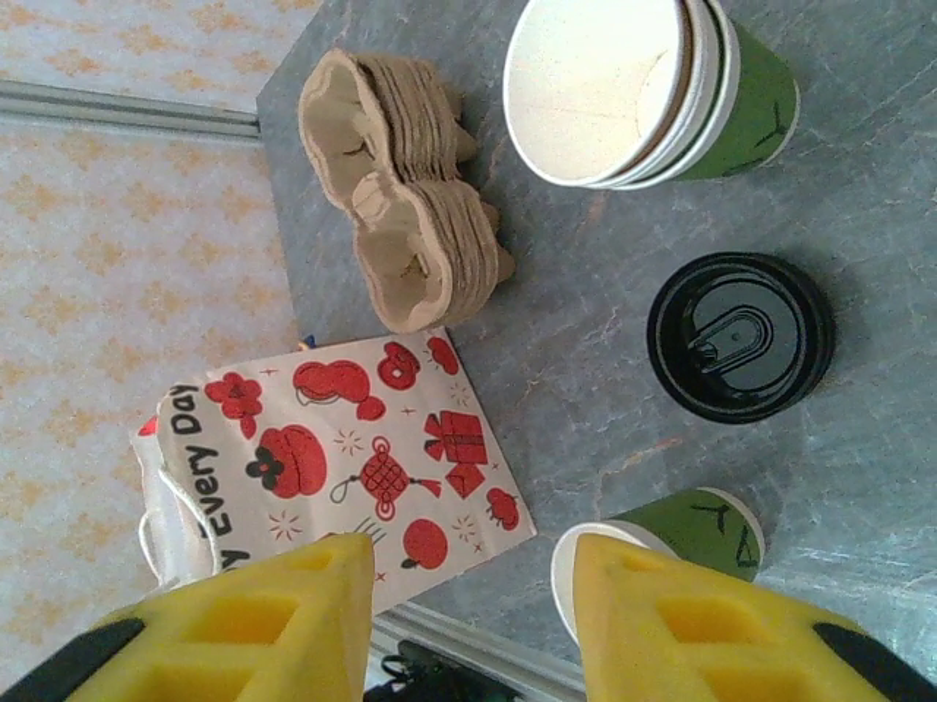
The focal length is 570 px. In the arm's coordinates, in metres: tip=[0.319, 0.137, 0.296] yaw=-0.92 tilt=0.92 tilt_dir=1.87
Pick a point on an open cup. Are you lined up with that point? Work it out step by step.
Open cup: at (677, 530)
Where the gripper would land if it went straight down: (935, 355)
Error right in the image ≈ -0.077 m
Error up in the image ≈ -0.091 m
Image right, in the arm's axes = (cos(yaw), sin(yaw)) = (cos(-0.92), sin(-0.92)) = (0.606, -0.796)
Image up, in the arm's axes = (-sin(yaw), cos(yaw)) = (0.796, 0.606)
Move = error right × image right + error up × image up = -0.077 × (0.606, -0.796) + (-0.091) × (0.796, 0.606) = (-0.119, 0.006) m
New position = tip + move = (0.319, 0.137) + (-0.119, 0.006) = (0.200, 0.143) m
Length of the move = √((-0.119)² + 0.006²) = 0.119 m
Lined up (within 0.02 m)? 0.119 ≥ 0.02, so no
